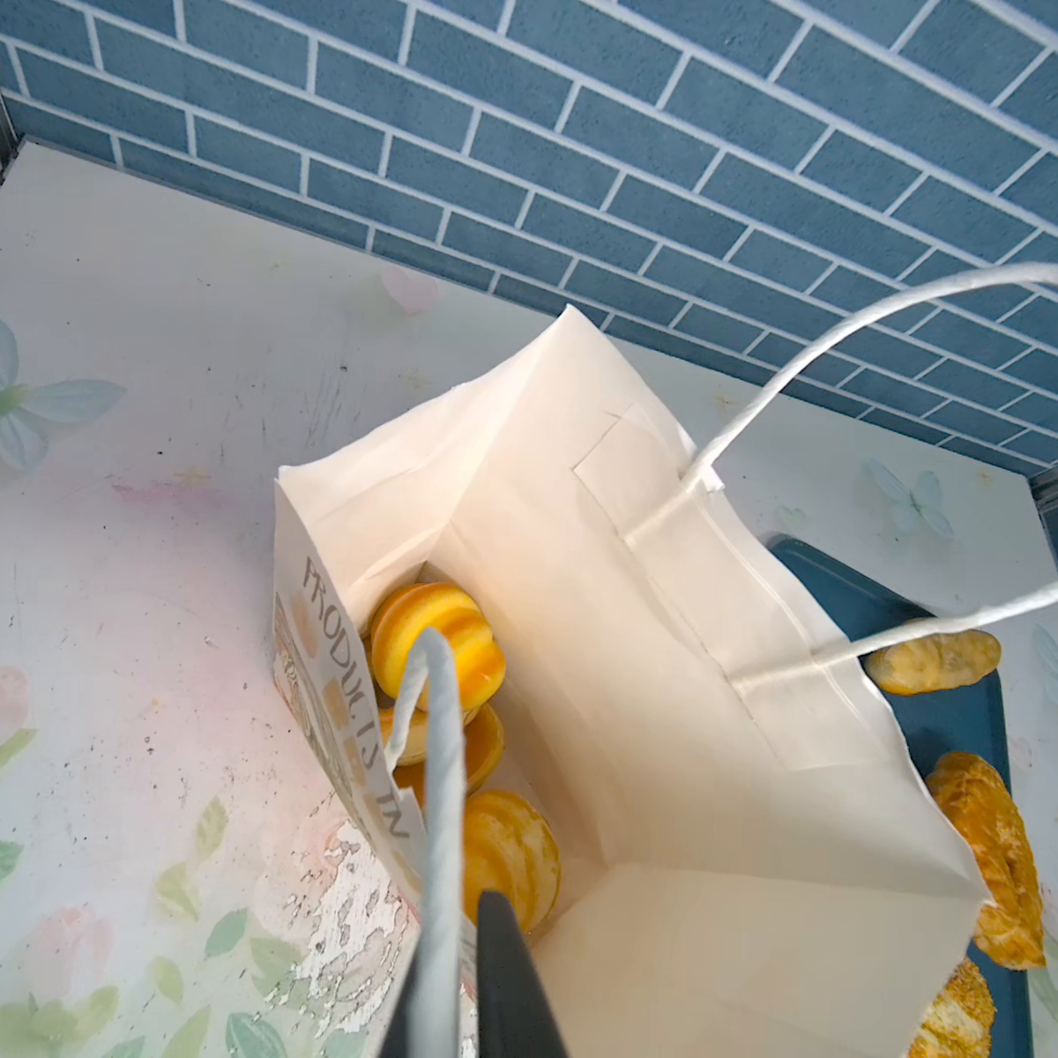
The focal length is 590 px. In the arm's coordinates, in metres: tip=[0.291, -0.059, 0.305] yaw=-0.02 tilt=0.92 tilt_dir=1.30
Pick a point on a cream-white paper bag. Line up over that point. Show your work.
Cream-white paper bag: pixel (773, 890)
Where the gripper would land: (300, 876)
Gap right in the picture ≈ 0.154 m
Gap up in the picture ≈ -0.003 m
Picture right, in the arm's axes = (cos(yaw), sin(yaw)) = (cos(-0.02), sin(-0.02)) = (1.000, -0.020)
Picture up, in the arm's axes = (-sin(yaw), cos(yaw)) = (0.020, 1.000)
Move = gap right × picture right + gap up × picture up = 0.154 × (1.000, -0.020) + (-0.003) × (0.020, 1.000) = (0.154, -0.006) m
Goal = tip + move = (0.291, -0.059) + (0.154, -0.006) = (0.445, -0.065) m
Distance to move = √(0.154² + (-0.006)²) = 0.154 m
Lined up before moving (within 0.02 m)? 0.154 ≥ 0.02, so no
